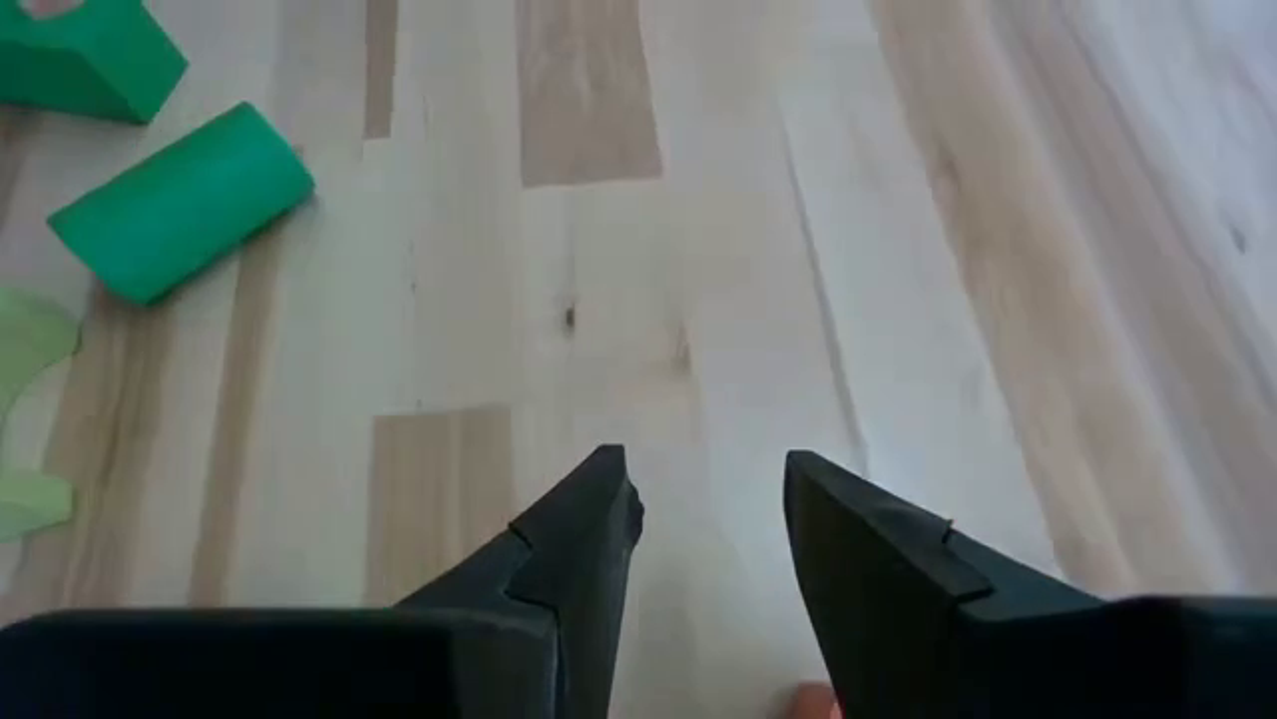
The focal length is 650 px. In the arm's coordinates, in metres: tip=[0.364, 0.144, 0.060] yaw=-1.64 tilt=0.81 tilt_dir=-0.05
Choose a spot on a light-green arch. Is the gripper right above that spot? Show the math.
Light-green arch: pixel (24, 338)
Going straight down, the gripper lands at: (695, 545)
Offset right in the image ≈ -0.178 m
Offset up in the image ≈ 0.050 m
Image right, in the arm's axes = (cos(yaw), sin(yaw)) = (cos(-1.64), sin(-1.64)) = (-0.069, -0.998)
Image up, in the arm's axes = (-sin(yaw), cos(yaw)) = (0.998, -0.069)
Move = offset right × image right + offset up × image up = -0.178 × (-0.069, -0.998) + 0.050 × (0.998, -0.069) = (0.062, 0.174) m
Target = tip + move = (0.364, 0.144) + (0.062, 0.174) = (0.426, 0.318) m
Length of the move = √(0.062² + 0.174²) = 0.185 m
Lined up (within 0.02 m)? 0.185 ≥ 0.02, so no
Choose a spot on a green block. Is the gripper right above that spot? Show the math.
Green block: pixel (90, 48)
Going straight down, the gripper lands at: (695, 545)
Offset right in the image ≈ -0.181 m
Offset up in the image ≈ 0.140 m
Image right, in the arm's axes = (cos(yaw), sin(yaw)) = (cos(-1.64), sin(-1.64)) = (-0.069, -0.998)
Image up, in the arm's axes = (-sin(yaw), cos(yaw)) = (0.998, -0.069)
Move = offset right × image right + offset up × image up = -0.181 × (-0.069, -0.998) + 0.140 × (0.998, -0.069) = (0.152, 0.171) m
Target = tip + move = (0.364, 0.144) + (0.152, 0.171) = (0.516, 0.315) m
Length of the move = √(0.152² + 0.171²) = 0.229 m
Lined up (within 0.02 m)? 0.229 ≥ 0.02, so no
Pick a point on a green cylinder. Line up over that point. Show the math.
Green cylinder: pixel (180, 200)
Going straight down, the gripper lands at: (695, 545)
Offset right in the image ≈ -0.140 m
Offset up in the image ≈ 0.087 m
Image right, in the arm's axes = (cos(yaw), sin(yaw)) = (cos(-1.64), sin(-1.64)) = (-0.069, -0.998)
Image up, in the arm's axes = (-sin(yaw), cos(yaw)) = (0.998, -0.069)
Move = offset right × image right + offset up × image up = -0.140 × (-0.069, -0.998) + 0.087 × (0.998, -0.069) = (0.096, 0.134) m
Target = tip + move = (0.364, 0.144) + (0.096, 0.134) = (0.460, 0.278) m
Length of the move = √(0.096² + 0.134²) = 0.165 m
Already lined up (within 0.02 m)? 0.165 ≥ 0.02, so no
